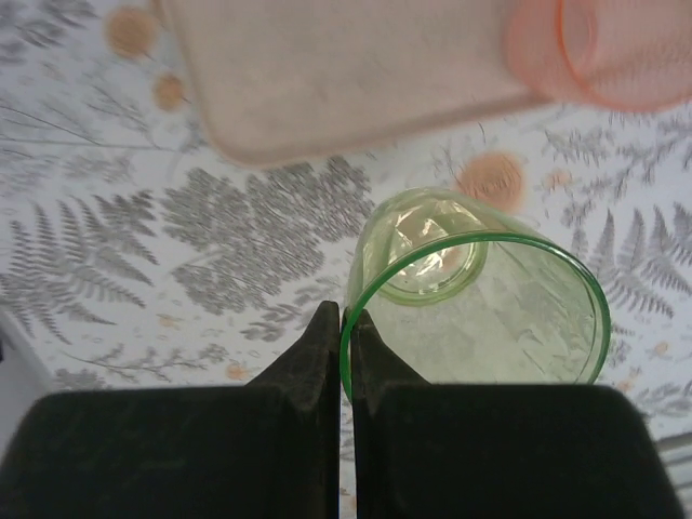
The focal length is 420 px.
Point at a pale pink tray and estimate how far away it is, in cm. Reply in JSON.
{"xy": [296, 80], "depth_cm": 25.7}
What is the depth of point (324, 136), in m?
0.27
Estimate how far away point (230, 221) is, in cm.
29.1
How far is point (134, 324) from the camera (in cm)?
32.1
